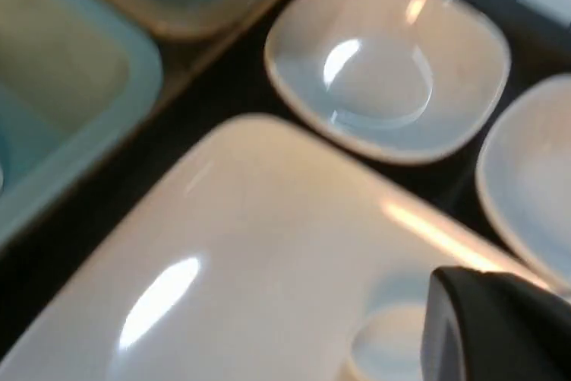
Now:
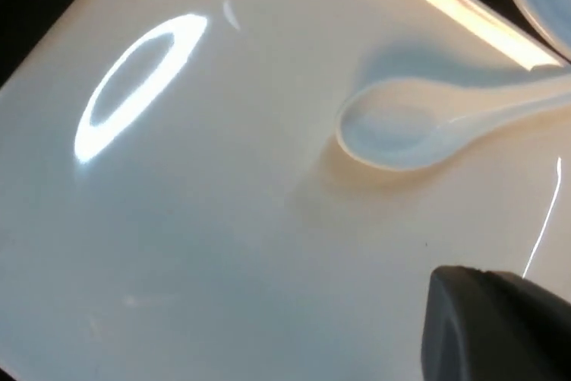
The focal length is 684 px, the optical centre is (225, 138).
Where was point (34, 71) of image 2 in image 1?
[70, 301]
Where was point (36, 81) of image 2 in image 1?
[70, 310]
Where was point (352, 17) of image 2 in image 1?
[356, 249]
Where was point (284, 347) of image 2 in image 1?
out of view
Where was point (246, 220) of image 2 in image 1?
out of view
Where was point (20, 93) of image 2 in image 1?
[55, 321]
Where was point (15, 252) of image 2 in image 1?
out of view
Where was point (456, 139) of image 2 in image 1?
hidden
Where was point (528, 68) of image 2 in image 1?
hidden
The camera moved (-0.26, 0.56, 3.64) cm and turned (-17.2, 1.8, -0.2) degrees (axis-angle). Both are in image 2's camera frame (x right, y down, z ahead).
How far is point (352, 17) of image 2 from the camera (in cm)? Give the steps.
In image 1: (356, 249)
Lens distortion: small
Corrected for the turn = (356, 249) rotated by (17.2, -1.8, 0.2) degrees = (333, 42)
Disparity in y = 42 - 17 = 25 px
Pixels from centre = 42 - 138 = -96 px
Depth = (focal length × move down - pixels from centre × move ahead) / disparity = (684 × 0.56 - (-96) × 3.64) / 25 = (383.04 - (-349.44)) / 25 = 732.48 / 25 = 29.3 cm
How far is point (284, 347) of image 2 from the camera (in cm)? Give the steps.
In image 1: out of view, so can't triangulate
Estimated depth ≈ 27.1 cm
